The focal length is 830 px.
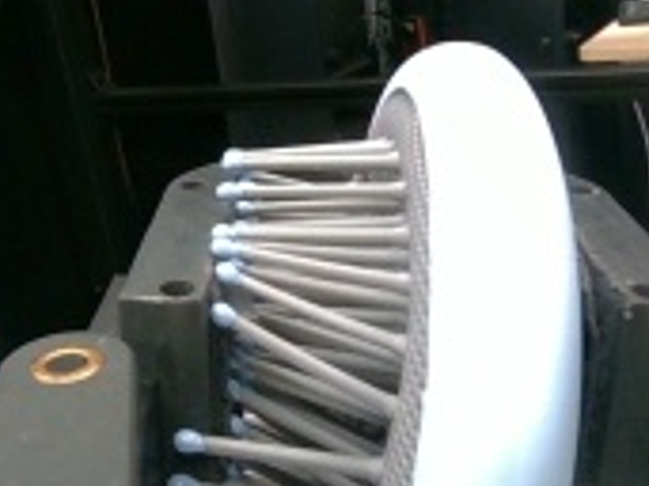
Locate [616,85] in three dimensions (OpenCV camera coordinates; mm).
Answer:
(365, -197, 1026)

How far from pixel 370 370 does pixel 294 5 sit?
5.226ft

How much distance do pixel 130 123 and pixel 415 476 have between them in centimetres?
155.0

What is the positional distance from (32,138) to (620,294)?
1.587m

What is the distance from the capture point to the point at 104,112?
1.503 m

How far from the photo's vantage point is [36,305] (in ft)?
5.233

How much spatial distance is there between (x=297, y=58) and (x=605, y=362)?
161.4 cm

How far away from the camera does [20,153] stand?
1.524m

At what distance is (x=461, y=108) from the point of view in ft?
0.289

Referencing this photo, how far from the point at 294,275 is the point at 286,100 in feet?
3.950

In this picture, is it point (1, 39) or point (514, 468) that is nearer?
point (514, 468)

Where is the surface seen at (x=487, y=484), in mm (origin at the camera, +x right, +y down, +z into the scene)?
(14, 20, 70)

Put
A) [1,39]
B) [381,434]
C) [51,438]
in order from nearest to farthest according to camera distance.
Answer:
[51,438] → [381,434] → [1,39]

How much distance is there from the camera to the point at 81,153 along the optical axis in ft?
5.036

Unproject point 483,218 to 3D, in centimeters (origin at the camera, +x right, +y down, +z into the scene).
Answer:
(1.5, -0.2, 7.7)

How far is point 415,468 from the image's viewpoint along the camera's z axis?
0.233 ft

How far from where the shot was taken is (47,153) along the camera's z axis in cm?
157.3

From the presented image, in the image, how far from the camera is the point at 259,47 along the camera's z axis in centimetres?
162.1

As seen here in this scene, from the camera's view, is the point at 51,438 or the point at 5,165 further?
the point at 5,165

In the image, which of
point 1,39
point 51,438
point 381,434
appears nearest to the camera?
point 51,438

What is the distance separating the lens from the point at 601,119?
1.633m

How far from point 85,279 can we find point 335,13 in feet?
2.832
